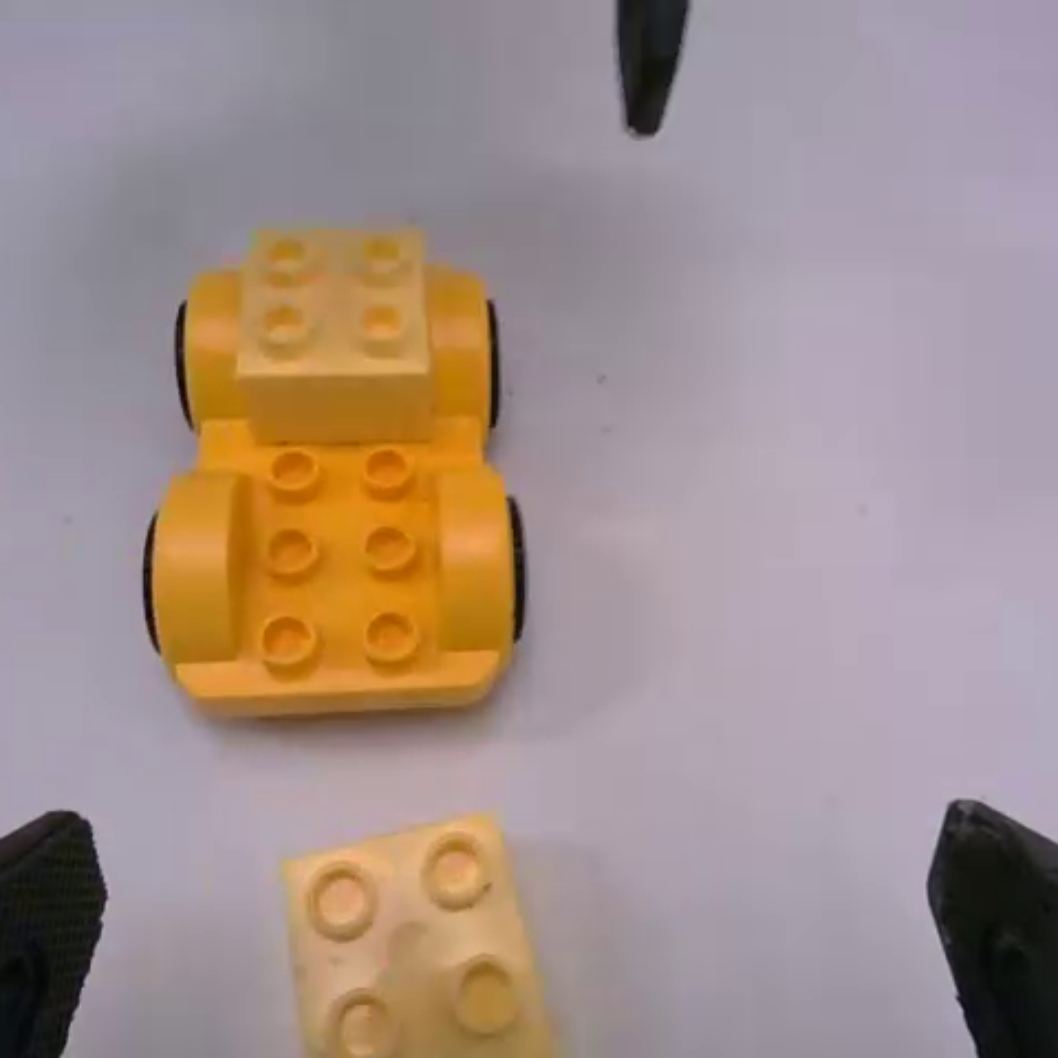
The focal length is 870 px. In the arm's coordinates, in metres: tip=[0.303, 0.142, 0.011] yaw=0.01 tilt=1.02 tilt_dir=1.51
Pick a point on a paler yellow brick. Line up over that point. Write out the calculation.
Paler yellow brick: at (333, 336)
Spot straight below the gripper: (489, 905)
Gap right in the image ≈ -0.028 m
Gap up in the image ≈ 0.086 m
Image right, in the arm's axes = (cos(yaw), sin(yaw)) = (cos(0.01), sin(0.01)) = (1.000, 0.010)
Image up, in the arm's axes = (-sin(yaw), cos(yaw)) = (-0.010, 1.000)
Move = gap right * image right + gap up * image up = -0.028 * (1.000, 0.010) + 0.086 * (-0.010, 1.000) = (-0.029, 0.086) m
Target = tip + move = (0.303, 0.142) + (-0.029, 0.086) = (0.274, 0.228) m
Distance to move = sqrt((-0.029)^2 + 0.086^2) = 0.091 m
Already lined up (within 0.02 m)? 0.091 >= 0.02, so no
